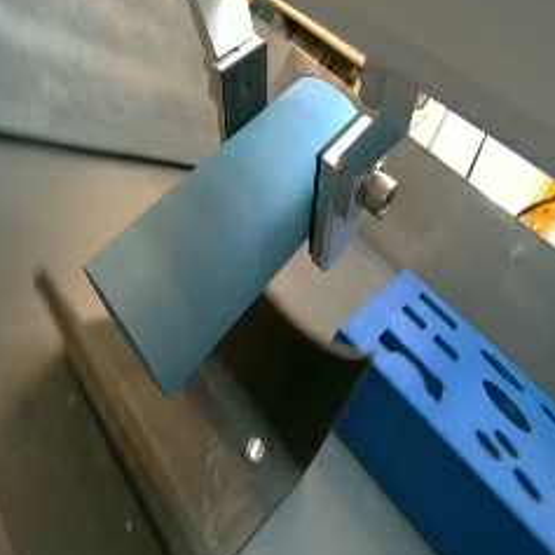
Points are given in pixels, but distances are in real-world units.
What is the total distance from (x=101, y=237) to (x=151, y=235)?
180mm

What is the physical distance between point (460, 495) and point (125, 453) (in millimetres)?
192

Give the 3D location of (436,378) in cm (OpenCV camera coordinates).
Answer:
(11.8, 5.6, 27.4)

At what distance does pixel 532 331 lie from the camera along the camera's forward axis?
0.501 m

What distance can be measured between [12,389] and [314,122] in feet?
0.512

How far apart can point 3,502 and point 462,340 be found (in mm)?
363

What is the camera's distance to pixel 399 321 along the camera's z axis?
0.307m

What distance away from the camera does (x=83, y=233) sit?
0.255 meters

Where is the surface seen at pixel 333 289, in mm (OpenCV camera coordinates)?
(64, 10, 423)

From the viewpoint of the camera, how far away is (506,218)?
52.3 centimetres

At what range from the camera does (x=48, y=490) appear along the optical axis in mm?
141

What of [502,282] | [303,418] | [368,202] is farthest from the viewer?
[502,282]

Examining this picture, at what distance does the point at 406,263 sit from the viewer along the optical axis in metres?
0.580

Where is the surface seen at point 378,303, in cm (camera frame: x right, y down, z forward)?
(8.5, 1.6, 31.1)

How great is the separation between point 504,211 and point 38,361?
57.1cm

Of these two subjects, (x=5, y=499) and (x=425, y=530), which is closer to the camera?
(x=5, y=499)

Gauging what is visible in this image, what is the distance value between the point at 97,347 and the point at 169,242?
0.108m

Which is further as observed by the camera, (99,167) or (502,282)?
(502,282)

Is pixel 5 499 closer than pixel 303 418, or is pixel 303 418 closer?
pixel 5 499

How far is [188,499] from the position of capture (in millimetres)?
161

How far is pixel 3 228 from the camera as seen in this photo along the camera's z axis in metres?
0.219

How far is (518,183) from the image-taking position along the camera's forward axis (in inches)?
44.21

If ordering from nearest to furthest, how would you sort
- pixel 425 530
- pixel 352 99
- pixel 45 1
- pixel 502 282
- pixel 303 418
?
pixel 303 418
pixel 425 530
pixel 45 1
pixel 502 282
pixel 352 99
